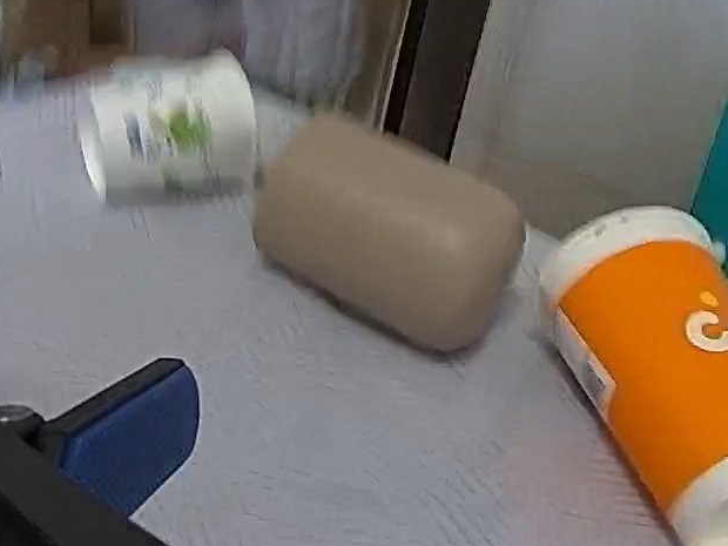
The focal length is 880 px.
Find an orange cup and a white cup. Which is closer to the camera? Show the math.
Orange cup: at (671, 357), depth ≈ 32.0 cm
White cup: at (169, 126), depth ≈ 40.7 cm
Comparison: 32.0 < 40.7
Answer: orange cup
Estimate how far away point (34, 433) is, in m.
0.087
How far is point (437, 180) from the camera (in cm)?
37.4
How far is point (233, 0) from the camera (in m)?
1.394
